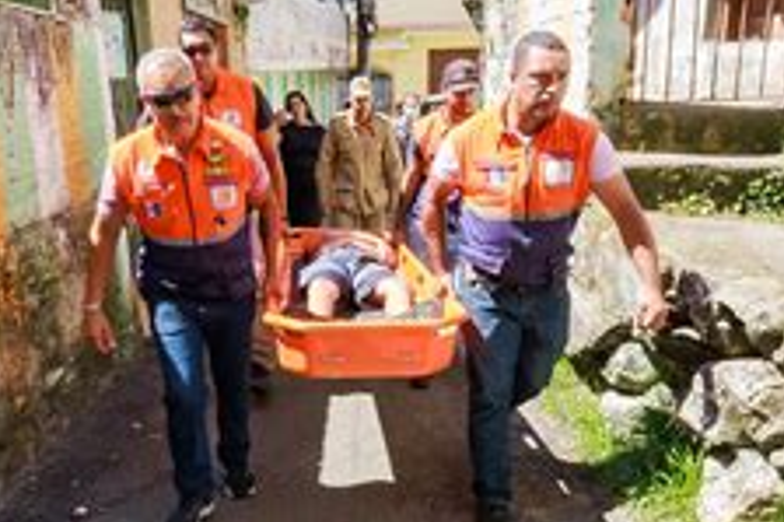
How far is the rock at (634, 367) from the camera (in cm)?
407.0
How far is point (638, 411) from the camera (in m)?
4.045
